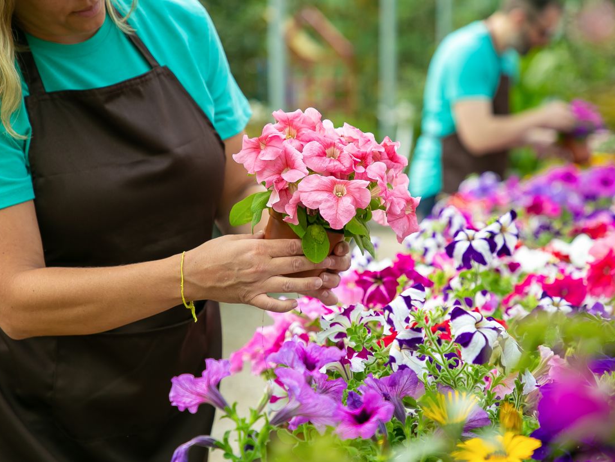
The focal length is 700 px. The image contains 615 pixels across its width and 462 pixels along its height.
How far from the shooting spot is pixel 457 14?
8.00m

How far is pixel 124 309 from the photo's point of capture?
1.12 metres

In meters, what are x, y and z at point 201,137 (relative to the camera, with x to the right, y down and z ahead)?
(-0.21, -0.18, 1.37)

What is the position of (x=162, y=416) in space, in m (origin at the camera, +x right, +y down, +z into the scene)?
(-0.29, 0.37, 1.42)

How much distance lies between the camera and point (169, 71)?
1382 millimetres

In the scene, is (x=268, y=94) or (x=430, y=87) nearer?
(x=430, y=87)

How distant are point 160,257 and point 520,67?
16.6 feet

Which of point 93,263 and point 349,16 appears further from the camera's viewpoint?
point 349,16

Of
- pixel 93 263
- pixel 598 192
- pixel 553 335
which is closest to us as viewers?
pixel 553 335

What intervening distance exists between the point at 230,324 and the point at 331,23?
5.93 m

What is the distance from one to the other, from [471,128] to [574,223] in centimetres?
70

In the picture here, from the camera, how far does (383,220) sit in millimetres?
1036

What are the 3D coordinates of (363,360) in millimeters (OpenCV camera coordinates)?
(81, 189, 1023)

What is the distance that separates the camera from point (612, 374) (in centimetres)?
95

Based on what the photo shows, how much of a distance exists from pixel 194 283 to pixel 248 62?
6.82 metres

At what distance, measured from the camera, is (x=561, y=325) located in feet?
2.07

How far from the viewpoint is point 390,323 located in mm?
1097

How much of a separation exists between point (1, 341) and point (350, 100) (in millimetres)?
6673

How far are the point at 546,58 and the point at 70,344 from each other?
6201mm

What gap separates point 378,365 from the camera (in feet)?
3.41

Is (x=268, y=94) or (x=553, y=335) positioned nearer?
(x=553, y=335)

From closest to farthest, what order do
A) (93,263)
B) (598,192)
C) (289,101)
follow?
(93,263)
(598,192)
(289,101)

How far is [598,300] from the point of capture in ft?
4.60
